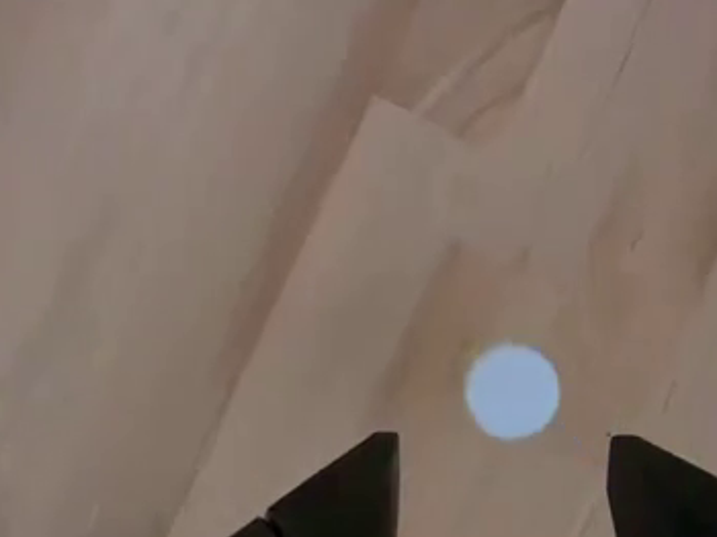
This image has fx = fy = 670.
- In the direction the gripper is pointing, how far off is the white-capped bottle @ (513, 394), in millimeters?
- Roughly 72 mm
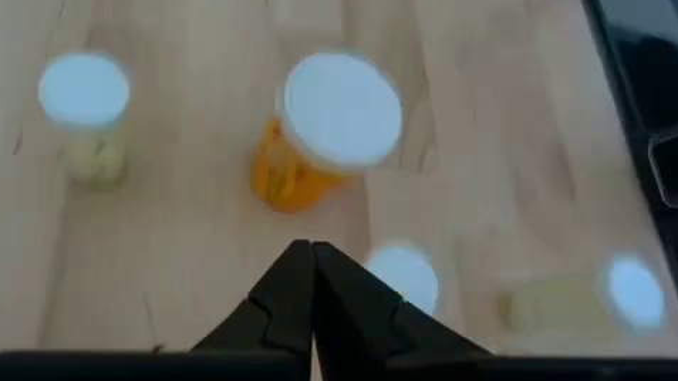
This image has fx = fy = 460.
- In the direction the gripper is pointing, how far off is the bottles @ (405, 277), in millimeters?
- Roughly 36 mm
